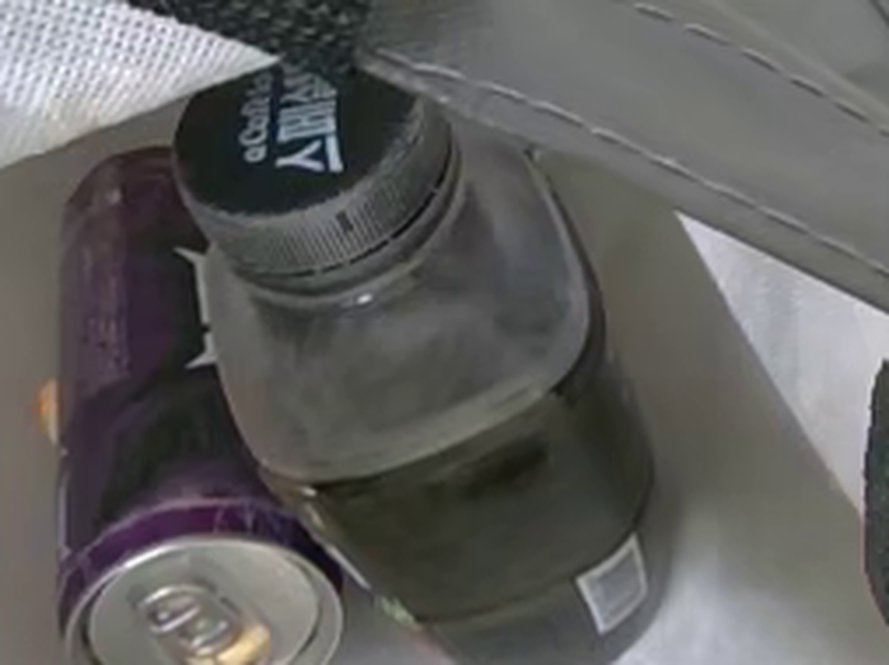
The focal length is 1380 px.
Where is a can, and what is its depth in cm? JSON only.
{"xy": [194, 586], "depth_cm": 26.9}
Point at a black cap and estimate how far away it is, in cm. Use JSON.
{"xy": [320, 180], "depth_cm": 19.8}
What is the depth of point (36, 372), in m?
0.36
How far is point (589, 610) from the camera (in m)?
0.28
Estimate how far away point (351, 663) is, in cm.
31.7
